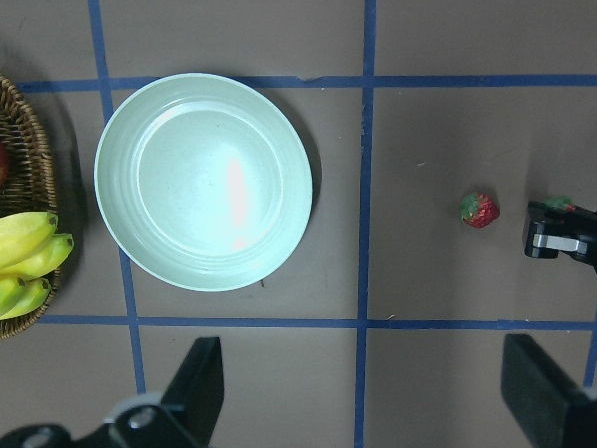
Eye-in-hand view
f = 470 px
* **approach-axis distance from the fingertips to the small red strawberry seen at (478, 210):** 26.5 centimetres
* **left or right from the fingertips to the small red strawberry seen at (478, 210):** right
